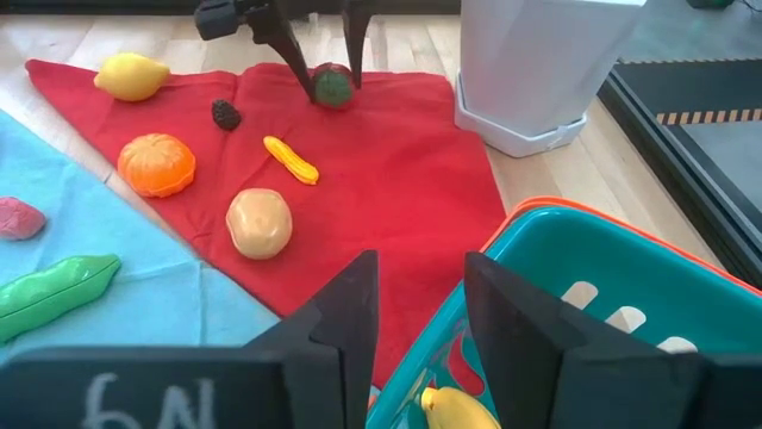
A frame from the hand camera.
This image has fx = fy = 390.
If the green cucumber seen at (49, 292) drifted to the left in the image and the yellow banana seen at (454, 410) didn't move, would the two get closer horizontally?
A. no
B. yes
A
To bring the green cucumber within the gripper's grasp, should the gripper travel toward the camera image's right side?
A. no
B. yes
A
